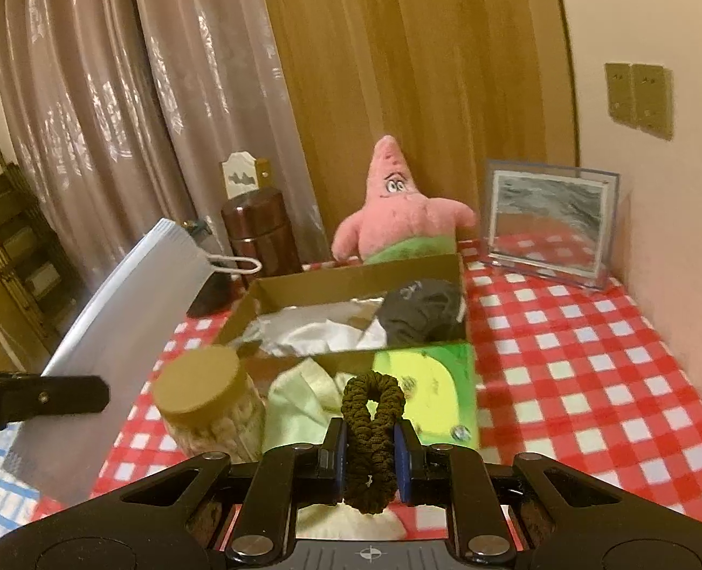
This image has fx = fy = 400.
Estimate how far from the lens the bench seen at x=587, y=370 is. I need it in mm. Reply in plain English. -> The depth of the bench seen at x=587, y=370 is 397 mm.
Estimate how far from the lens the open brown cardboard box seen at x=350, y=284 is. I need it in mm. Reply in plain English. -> The depth of the open brown cardboard box seen at x=350, y=284 is 633 mm.
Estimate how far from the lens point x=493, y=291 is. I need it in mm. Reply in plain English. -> The depth of point x=493, y=291 is 582 mm.
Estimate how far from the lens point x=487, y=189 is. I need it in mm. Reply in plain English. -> The depth of point x=487, y=189 is 612 mm.
